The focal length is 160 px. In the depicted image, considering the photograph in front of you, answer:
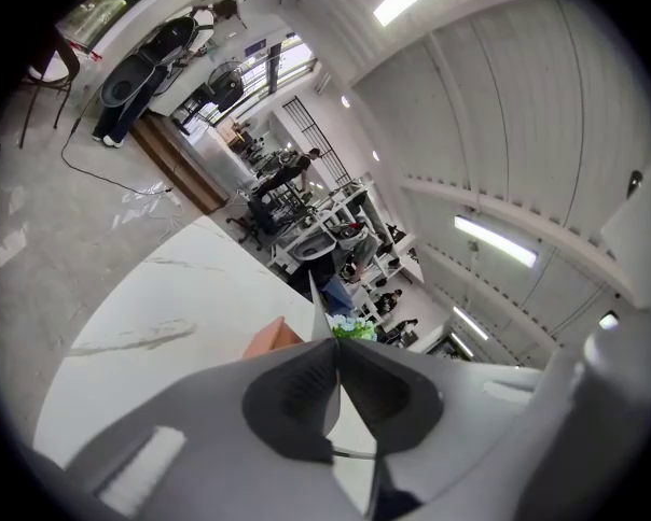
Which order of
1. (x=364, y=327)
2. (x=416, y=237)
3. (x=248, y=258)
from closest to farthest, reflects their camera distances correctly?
(x=364, y=327) < (x=248, y=258) < (x=416, y=237)

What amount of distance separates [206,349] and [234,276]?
210mm

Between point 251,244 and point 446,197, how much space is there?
3.021 m

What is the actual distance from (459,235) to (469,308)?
8.716 feet

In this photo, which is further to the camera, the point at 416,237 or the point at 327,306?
the point at 416,237

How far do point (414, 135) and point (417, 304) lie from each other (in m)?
4.884

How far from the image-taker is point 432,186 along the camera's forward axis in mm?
2195

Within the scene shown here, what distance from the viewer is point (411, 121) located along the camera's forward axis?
1.696m

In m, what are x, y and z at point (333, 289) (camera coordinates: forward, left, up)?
(2.285, -0.114, -0.408)

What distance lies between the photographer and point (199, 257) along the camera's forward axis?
306 millimetres

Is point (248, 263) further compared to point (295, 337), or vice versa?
point (248, 263)

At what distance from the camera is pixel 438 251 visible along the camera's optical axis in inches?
138.35

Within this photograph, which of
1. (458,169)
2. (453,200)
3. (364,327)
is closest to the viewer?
(364,327)

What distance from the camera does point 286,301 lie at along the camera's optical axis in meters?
0.517

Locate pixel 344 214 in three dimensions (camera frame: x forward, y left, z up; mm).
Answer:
(2520, -298, 733)

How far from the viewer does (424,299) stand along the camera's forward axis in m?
4.895

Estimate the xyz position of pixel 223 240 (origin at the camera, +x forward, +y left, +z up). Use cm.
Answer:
(43.1, 29.7, 5.8)

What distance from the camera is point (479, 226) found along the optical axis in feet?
5.070

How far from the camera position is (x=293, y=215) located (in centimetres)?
230.2

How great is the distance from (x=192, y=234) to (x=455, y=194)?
2779 mm

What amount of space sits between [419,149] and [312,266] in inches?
94.83

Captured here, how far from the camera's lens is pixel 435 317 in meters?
4.549

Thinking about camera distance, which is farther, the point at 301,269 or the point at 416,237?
the point at 416,237
